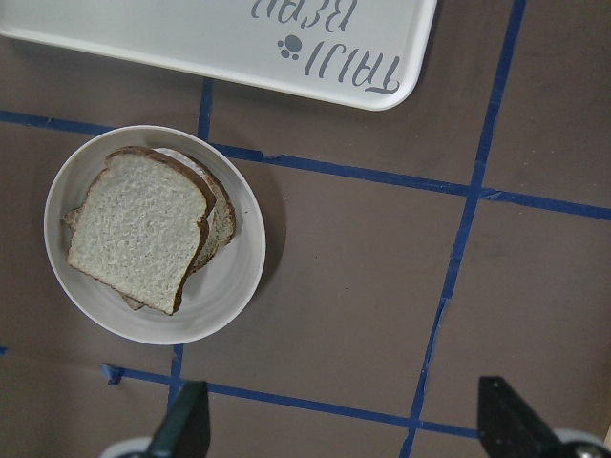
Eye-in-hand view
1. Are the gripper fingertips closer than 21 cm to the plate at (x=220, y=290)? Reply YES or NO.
NO
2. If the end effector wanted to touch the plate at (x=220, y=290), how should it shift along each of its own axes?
9.5 cm left; 2.9 cm down; 25.8 cm forward
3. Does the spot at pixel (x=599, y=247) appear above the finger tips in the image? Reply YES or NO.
YES
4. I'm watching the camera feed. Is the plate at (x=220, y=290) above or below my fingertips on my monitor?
above
